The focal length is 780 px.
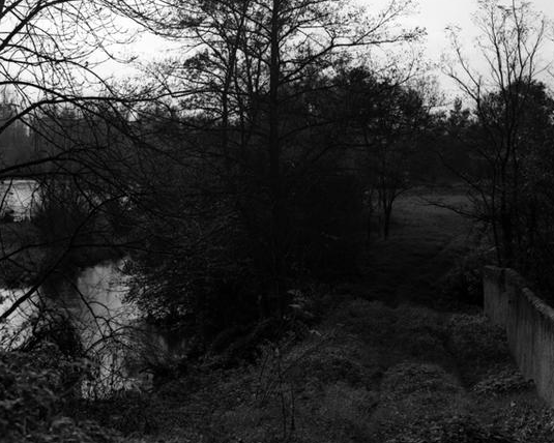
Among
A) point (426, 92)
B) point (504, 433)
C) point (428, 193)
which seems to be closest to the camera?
point (504, 433)

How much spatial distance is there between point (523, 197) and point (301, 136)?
7942 millimetres

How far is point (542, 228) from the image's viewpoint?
24325 mm

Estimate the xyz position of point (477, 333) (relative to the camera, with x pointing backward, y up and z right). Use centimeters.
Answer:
(-2254, -324, 579)

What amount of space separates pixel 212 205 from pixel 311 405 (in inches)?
240

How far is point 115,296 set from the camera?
89.4ft

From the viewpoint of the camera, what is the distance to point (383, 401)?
14.1 m

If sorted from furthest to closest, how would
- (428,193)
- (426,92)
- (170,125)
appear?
(428,193) → (426,92) → (170,125)

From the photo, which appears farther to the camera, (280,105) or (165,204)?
(280,105)

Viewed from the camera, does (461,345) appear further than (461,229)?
No

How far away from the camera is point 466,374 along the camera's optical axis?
1879 centimetres

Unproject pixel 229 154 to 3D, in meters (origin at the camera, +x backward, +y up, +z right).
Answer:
(-23.67, 2.03, -1.45)

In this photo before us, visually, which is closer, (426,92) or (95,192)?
(95,192)

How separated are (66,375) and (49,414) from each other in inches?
131

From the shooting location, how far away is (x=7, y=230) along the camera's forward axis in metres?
12.9

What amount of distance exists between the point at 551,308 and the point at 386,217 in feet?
95.9

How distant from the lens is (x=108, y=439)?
6508mm

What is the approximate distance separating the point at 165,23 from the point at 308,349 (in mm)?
9506

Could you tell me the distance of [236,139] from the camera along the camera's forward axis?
26056mm

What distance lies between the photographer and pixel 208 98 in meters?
24.3

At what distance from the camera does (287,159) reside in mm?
27663

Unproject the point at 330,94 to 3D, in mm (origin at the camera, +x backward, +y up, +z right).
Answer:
(-26323, 4271, 1810)

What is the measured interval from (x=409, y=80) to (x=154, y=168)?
16.5 metres
